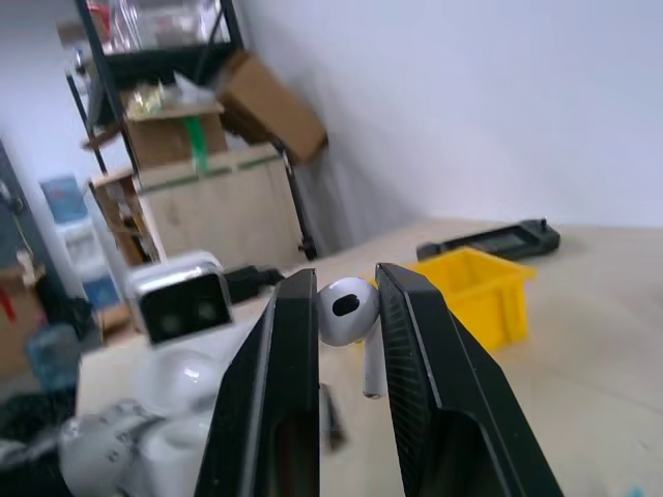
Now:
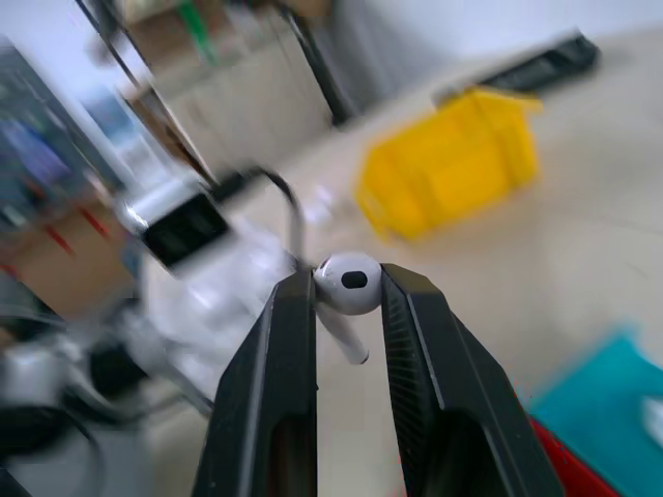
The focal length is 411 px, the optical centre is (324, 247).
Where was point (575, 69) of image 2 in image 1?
[541, 247]
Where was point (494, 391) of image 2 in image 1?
on the gripper
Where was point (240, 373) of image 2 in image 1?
on the gripper
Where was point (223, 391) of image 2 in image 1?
on the gripper
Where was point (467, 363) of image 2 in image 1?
on the gripper
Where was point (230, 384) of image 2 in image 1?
on the gripper
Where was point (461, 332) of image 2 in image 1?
on the gripper
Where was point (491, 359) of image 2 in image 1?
on the gripper
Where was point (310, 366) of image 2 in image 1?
on the gripper
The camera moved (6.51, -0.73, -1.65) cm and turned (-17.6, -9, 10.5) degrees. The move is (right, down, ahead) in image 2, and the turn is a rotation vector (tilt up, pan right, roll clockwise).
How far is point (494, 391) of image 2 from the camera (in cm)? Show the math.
In image 1: it moves with the camera, so can't triangulate
Estimated depth ≈ 6.1 cm
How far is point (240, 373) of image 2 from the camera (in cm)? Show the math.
In image 1: it moves with the camera, so can't triangulate
Estimated depth ≈ 6.4 cm
